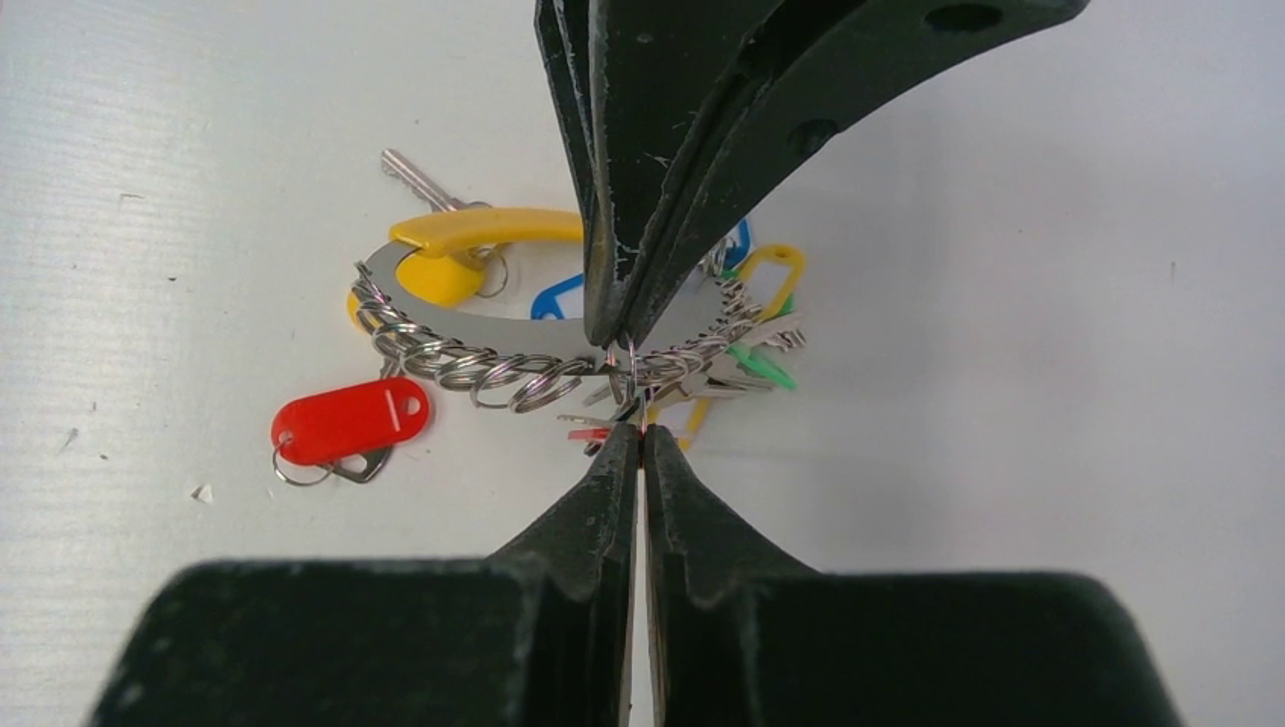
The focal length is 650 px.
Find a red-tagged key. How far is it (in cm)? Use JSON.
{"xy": [332, 424], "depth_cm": 21.1}
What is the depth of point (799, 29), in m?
0.079
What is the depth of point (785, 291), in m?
0.274
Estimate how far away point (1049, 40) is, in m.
0.347
